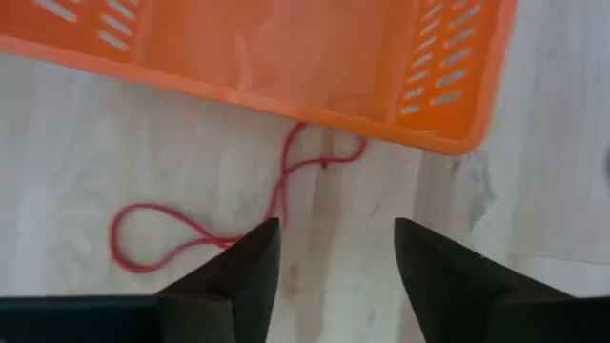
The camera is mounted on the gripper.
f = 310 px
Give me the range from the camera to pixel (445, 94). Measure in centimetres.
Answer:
10.0 centimetres
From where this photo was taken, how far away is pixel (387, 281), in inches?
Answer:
5.6 inches
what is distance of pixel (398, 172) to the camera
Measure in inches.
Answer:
5.5 inches
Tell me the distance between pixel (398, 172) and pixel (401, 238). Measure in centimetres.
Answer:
4.8 centimetres
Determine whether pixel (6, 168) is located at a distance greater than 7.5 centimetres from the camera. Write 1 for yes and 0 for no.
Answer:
1
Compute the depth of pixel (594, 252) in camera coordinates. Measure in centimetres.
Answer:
13.9 centimetres
